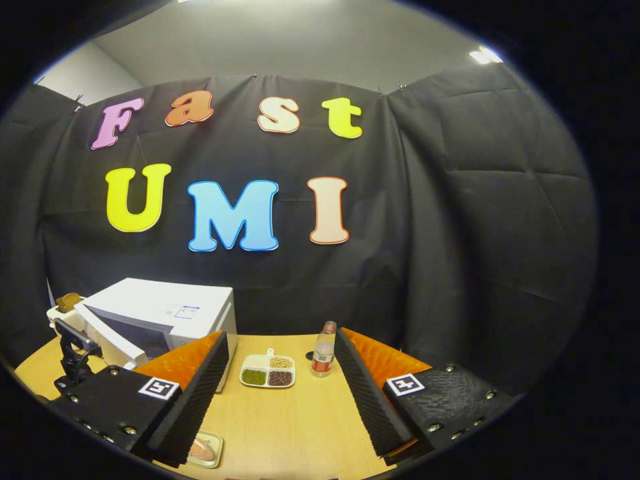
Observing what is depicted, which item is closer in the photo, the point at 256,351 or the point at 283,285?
the point at 256,351

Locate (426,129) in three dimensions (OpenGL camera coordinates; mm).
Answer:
(457, 494, -673)

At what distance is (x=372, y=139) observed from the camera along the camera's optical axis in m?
0.831

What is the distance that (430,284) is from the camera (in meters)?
0.700

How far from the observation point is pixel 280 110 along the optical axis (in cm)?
73.1

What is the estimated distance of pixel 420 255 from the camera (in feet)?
2.441

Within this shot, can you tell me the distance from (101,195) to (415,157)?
1.324 meters

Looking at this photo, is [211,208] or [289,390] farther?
[211,208]

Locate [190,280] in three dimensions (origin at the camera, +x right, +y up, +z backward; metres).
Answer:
(-0.476, -0.173, -0.672)

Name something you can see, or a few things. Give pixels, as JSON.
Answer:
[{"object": "light wooden table", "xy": [285, 427]}, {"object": "small pale tray", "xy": [203, 450]}]

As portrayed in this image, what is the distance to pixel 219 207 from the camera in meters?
0.689

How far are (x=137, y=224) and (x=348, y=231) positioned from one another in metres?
0.829

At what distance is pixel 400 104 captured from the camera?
0.761 meters

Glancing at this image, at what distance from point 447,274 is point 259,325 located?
744 millimetres

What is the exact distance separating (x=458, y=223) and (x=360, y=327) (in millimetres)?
627

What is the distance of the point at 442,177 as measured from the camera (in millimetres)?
657

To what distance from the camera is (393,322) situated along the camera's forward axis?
2.828 ft

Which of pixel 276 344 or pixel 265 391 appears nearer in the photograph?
pixel 265 391
